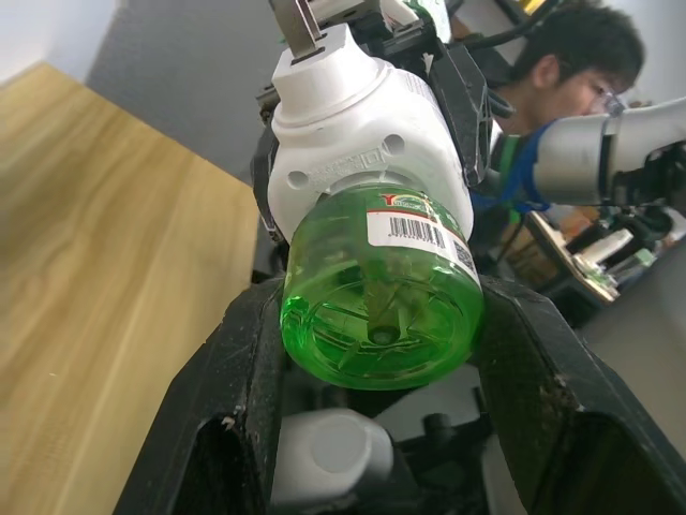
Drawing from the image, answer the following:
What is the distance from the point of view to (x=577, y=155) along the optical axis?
300 mm

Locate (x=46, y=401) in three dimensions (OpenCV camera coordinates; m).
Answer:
(-0.184, 0.092, 0.263)

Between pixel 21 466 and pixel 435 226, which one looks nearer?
pixel 435 226

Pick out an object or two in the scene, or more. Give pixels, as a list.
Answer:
- person (568, 54)

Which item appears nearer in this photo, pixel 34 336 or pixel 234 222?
pixel 34 336

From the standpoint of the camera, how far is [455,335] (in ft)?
0.278

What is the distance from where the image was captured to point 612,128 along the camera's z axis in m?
0.287

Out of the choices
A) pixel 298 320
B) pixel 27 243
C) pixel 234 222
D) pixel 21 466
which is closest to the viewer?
pixel 298 320

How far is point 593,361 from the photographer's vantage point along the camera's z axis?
0.062 metres

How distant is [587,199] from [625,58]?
22.89 inches

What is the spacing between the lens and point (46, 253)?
328 millimetres

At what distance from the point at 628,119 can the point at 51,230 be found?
44.1 cm

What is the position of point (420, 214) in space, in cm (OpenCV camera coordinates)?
(1.7, -0.9, 9.0)

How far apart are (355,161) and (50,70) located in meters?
0.521

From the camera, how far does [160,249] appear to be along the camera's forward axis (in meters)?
0.403

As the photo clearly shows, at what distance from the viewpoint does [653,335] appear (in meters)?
0.247

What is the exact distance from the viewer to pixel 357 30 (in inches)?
5.83
